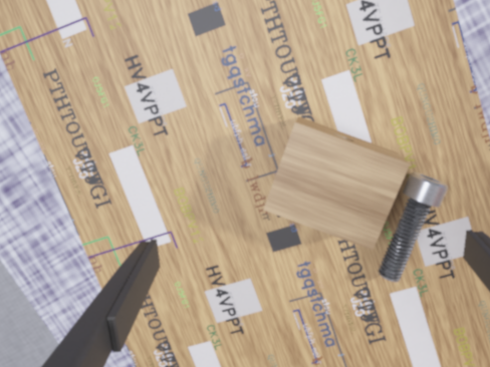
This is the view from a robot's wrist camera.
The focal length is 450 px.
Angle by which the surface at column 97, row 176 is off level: 0 deg
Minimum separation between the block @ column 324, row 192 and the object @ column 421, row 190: 13 millimeters
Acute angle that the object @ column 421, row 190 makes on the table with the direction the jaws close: 70 deg
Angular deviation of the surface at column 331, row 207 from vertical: 90 deg
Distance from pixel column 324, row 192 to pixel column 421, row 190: 79 millimeters
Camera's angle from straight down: 16 deg
